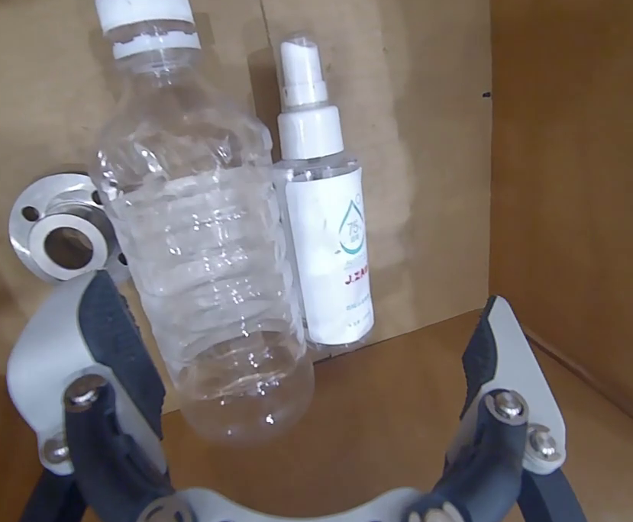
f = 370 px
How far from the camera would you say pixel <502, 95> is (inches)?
7.1 inches, roughly.

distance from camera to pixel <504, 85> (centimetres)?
Roughly 17.8 centimetres from the viewpoint.

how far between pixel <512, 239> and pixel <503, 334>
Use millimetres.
About 118 millimetres.

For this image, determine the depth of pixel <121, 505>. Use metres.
The camera is 0.060 metres from pixel <121, 505>.

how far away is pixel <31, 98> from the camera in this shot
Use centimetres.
Estimated at 13.7 centimetres.

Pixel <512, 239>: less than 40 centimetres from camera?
yes

